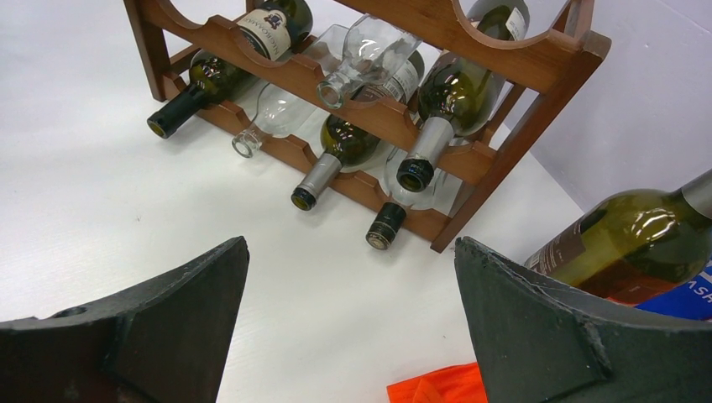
After spinning the image a full circle, would the wine rack at pixel [547, 63] lie left or right of centre? Right.
Where would the wine rack at pixel [547, 63] land, top or bottom, once the image is given a quarter-turn clockwise? Bottom.
